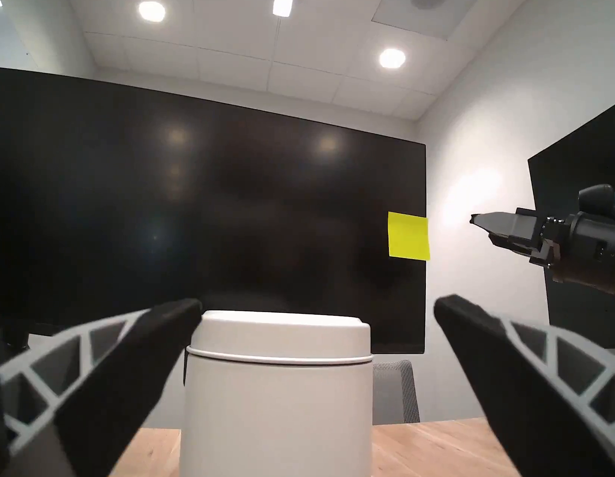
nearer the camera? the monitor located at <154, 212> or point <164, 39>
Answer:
monitor located at <154, 212>
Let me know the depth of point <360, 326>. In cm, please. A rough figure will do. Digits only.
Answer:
31
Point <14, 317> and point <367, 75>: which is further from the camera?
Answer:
point <367, 75>
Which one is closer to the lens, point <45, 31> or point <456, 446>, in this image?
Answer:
point <456, 446>
